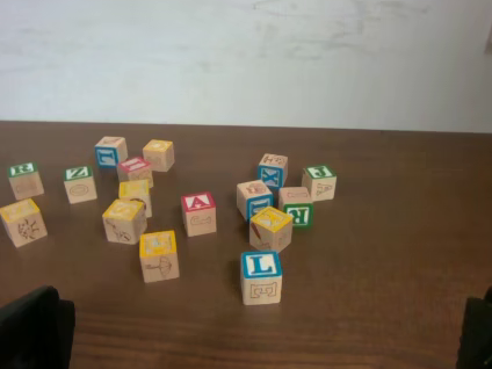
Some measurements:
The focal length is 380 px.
width across the cube at (199,210) (millimeters) = 32
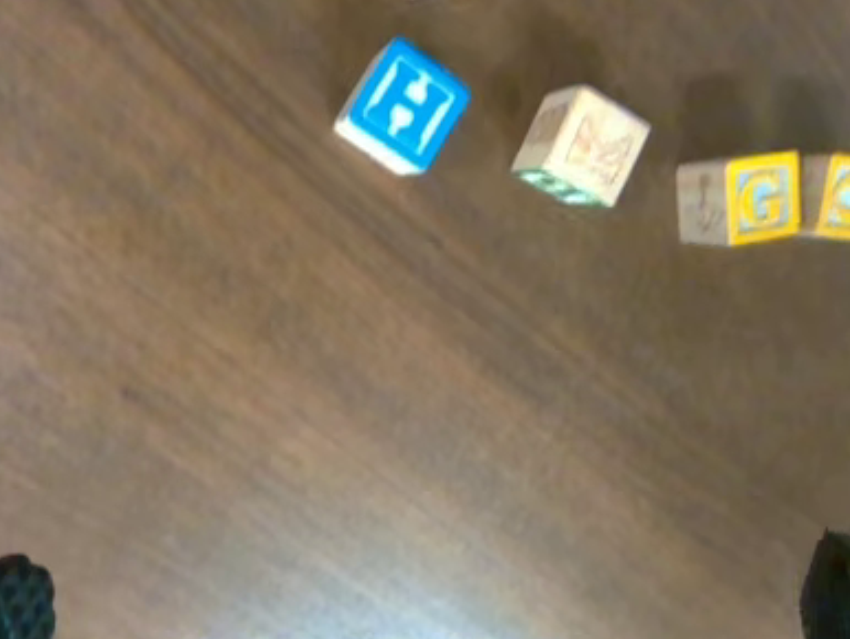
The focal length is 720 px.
width across the blue cube at (401,104) (millimeters) = 31
